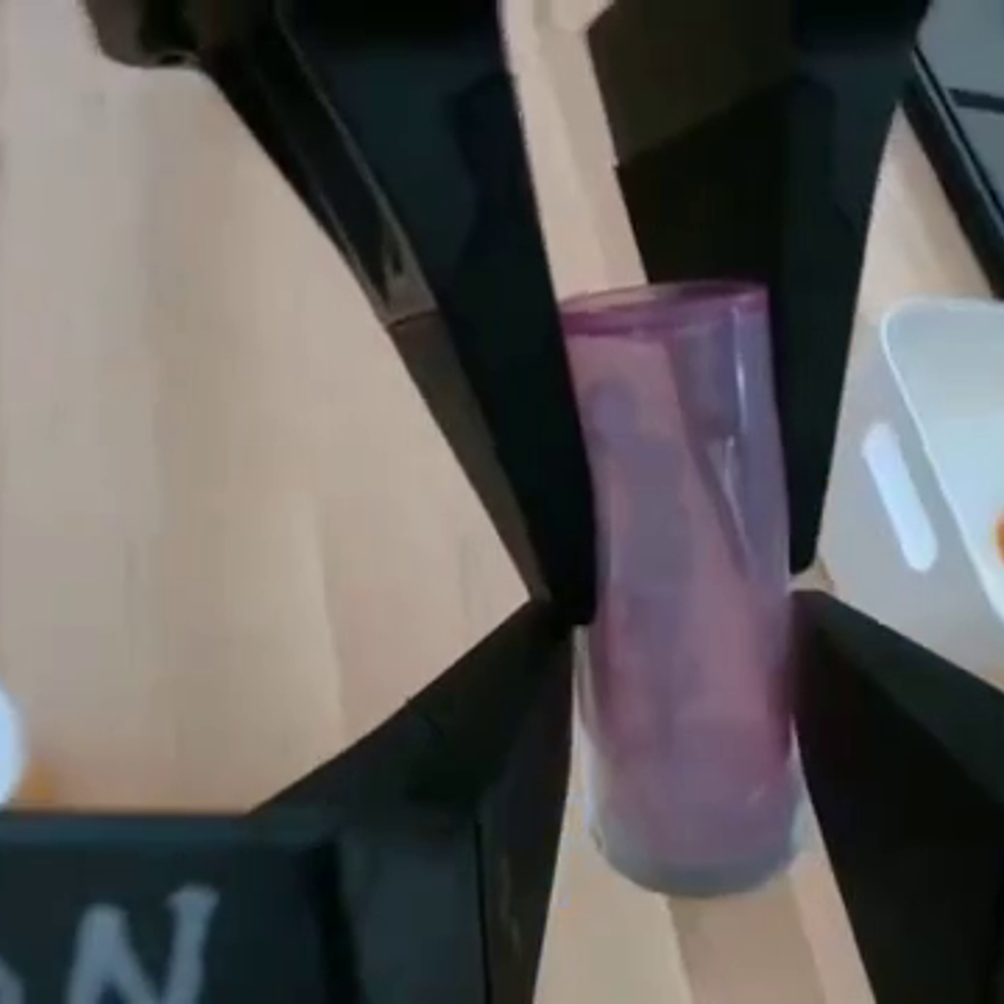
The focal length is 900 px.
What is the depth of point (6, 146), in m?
0.343
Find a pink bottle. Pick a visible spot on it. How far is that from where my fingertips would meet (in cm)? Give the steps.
Where the fingertips would meet: pixel (673, 647), depth ≈ 10.9 cm
Pink bottle: pixel (695, 790), depth ≈ 9.3 cm
Forward = object depth − fingertip depth = 9.3 − 10.9 = -1.6 cm
Right of the fingertips ≈ 0.1 cm
Down from the fingertips ≈ 1.2 cm
Distance = √(forward² + right² + down²) = √((-1.6)² + 0.1² + 1.2²) = 2.0 cm
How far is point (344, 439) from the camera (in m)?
0.335
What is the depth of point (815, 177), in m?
0.096
